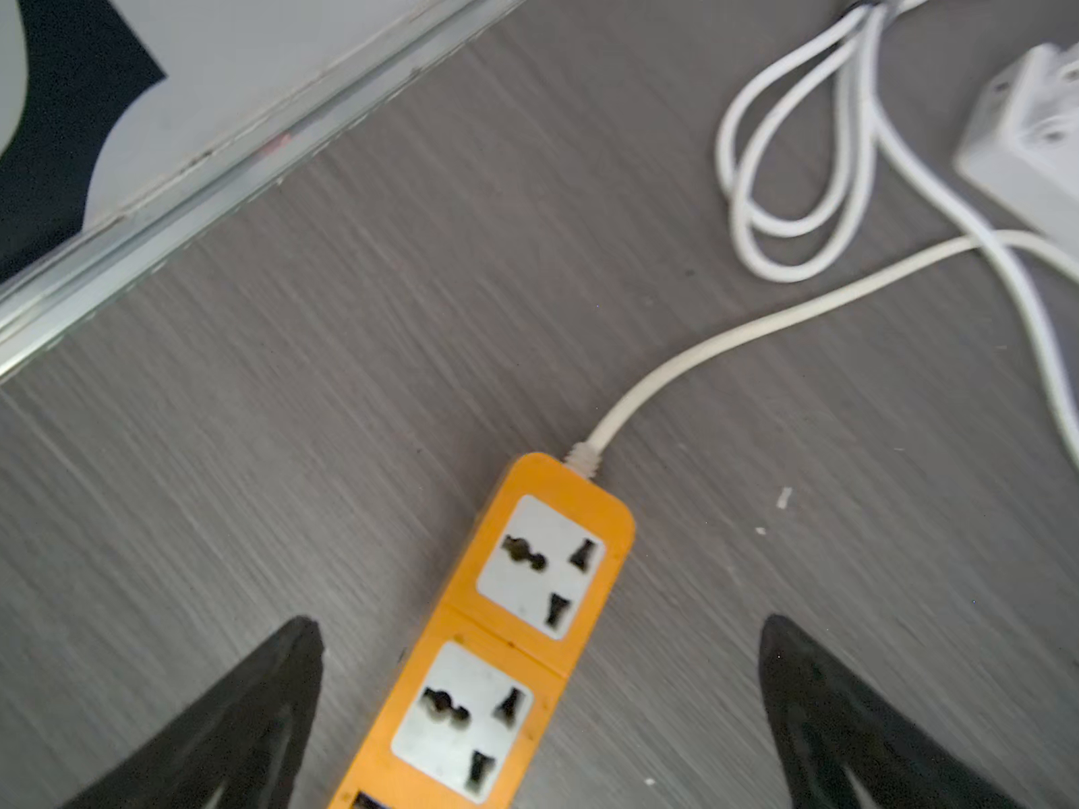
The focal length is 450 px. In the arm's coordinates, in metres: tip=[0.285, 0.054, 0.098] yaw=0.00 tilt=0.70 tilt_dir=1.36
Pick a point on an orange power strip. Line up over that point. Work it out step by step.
Orange power strip: pixel (542, 568)
Going straight down, the gripper lands at: (502, 594)
Gap right in the image ≈ 0.013 m
Gap up in the image ≈ 0.006 m
Image right, in the arm's axes = (cos(yaw), sin(yaw)) = (cos(0.00), sin(0.00)) = (1.000, 0.000)
Image up, in the arm's axes = (-sin(yaw), cos(yaw)) = (0.000, 1.000)
Move = gap right × image right + gap up × image up = 0.013 × (1.000, 0.000) + 0.006 × (0.000, 1.000) = (0.013, 0.006) m
Target = tip + move = (0.285, 0.054) + (0.013, 0.006) = (0.298, 0.060) m
Distance to move = √(0.013² + 0.006²) = 0.014 m
Lined up already (within 0.02 m)? 0.014 < 0.02, so yes
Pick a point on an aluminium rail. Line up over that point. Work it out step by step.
Aluminium rail: pixel (148, 232)
Going straight down, the gripper lands at: (502, 594)
Gap right in the image ≈ -0.144 m
Gap up in the image ≈ 0.129 m
Image right, in the arm's axes = (cos(yaw), sin(yaw)) = (cos(0.00), sin(0.00)) = (1.000, 0.000)
Image up, in the arm's axes = (-sin(yaw), cos(yaw)) = (0.000, 1.000)
Move = gap right × image right + gap up × image up = -0.144 × (1.000, 0.000) + 0.129 × (0.000, 1.000) = (-0.144, 0.129) m
Target = tip + move = (0.285, 0.054) + (-0.144, 0.129) = (0.141, 0.183) m
Distance to move = √((-0.144)² + 0.129²) = 0.193 m
Lined up already (within 0.02 m)? 0.193 ≥ 0.02, so no
